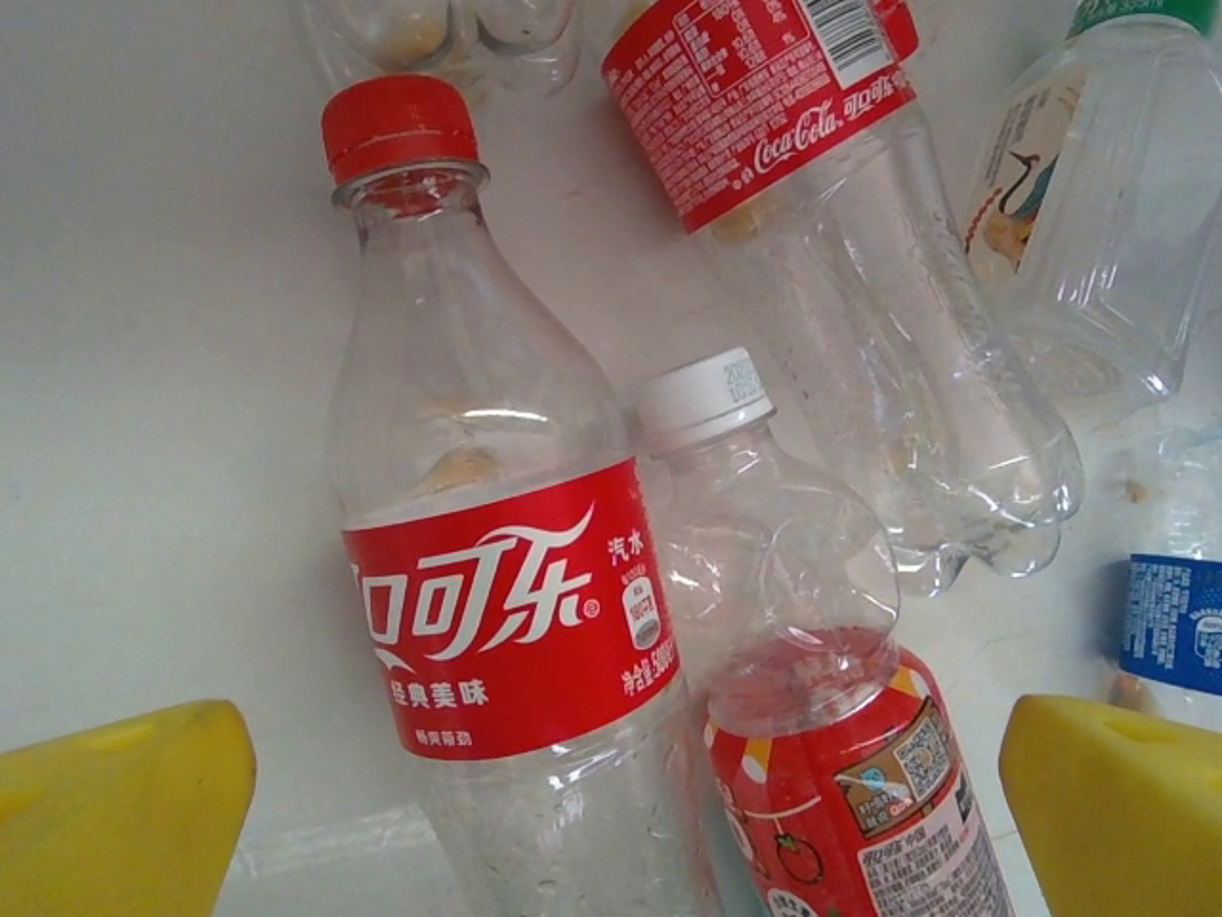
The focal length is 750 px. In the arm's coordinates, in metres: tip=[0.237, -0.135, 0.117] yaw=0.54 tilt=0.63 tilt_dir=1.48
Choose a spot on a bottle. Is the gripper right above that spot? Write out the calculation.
Bottle: at (499, 539)
Going straight down, the gripper lands at: (532, 667)
Gap right in the picture: about -0.006 m
Gap up in the picture: about 0.023 m
Picture right, in the arm's axes = (cos(yaw), sin(yaw)) = (cos(0.54), sin(0.54)) = (0.858, 0.514)
Picture up, in the arm's axes = (-sin(yaw), cos(yaw)) = (-0.514, 0.858)
Move = gap right * picture right + gap up * picture up = -0.006 * (0.858, 0.514) + 0.023 * (-0.514, 0.858) = (-0.017, 0.017) m
New position = tip + move = (0.237, -0.135) + (-0.017, 0.017) = (0.220, -0.118) m
Distance to move = sqrt((-0.017)^2 + 0.017^2) = 0.024 m
Lined up (within 0.02 m)? 0.024 >= 0.02, so no
